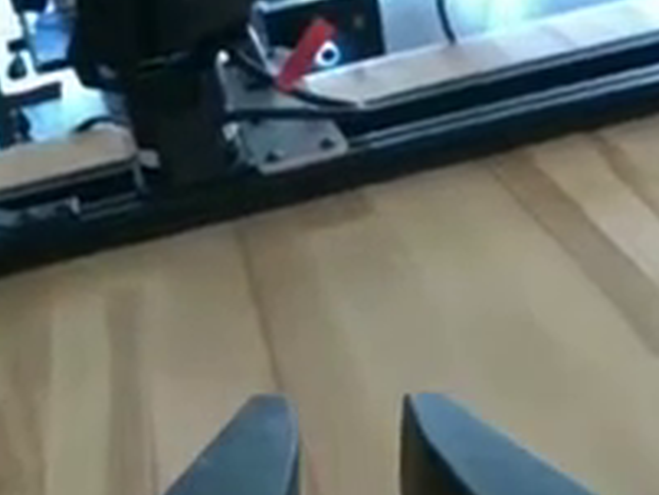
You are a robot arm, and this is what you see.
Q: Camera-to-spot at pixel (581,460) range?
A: Roughly 0.377 metres.
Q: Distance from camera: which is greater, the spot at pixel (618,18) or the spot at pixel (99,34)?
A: The spot at pixel (618,18).
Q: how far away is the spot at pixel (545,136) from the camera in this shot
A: It's 0.598 metres away.
